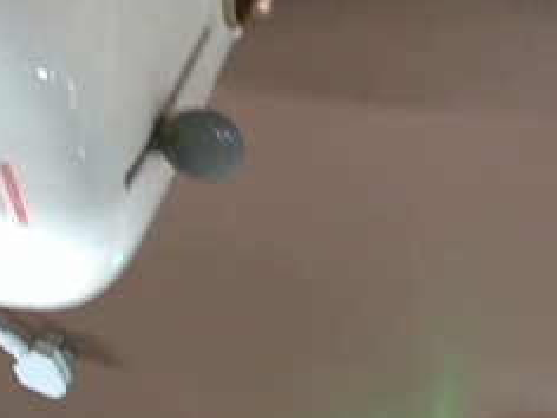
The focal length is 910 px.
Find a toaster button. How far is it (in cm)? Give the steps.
Pixel: (206, 142)
Edge pixels: (161, 124), (242, 164)
Span in pixels = sqrt((242 - 161)^2 + (164 - 124)^2) = 90 px
Real span: about 2.5 cm
Depth = focal length * real span / span in pixels = 910 * 2.5 / 90 = 25.3 cm
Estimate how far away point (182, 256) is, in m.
0.511
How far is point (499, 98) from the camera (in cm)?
37.5
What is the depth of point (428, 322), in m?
0.497
